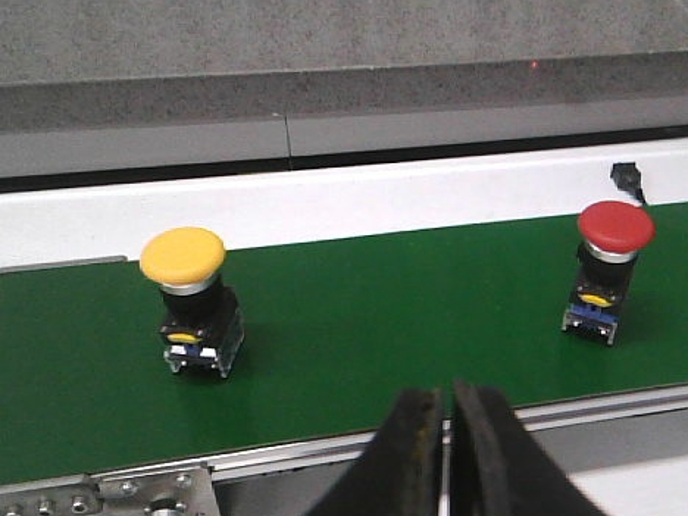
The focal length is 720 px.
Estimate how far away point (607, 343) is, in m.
0.403
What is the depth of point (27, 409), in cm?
36.2
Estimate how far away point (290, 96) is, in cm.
58.3
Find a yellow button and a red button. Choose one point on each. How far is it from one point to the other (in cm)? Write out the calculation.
Yellow button: at (184, 256), depth ≈ 33.6 cm
Red button: at (615, 227), depth ≈ 35.9 cm
Gap across the image ≈ 20.6 cm
Depth gap = 35.9 - 33.6 = 2.3 cm
Distance = √(gap across the image² + depth gap²) = √(20.6² + 2.3²) = 20.7 cm
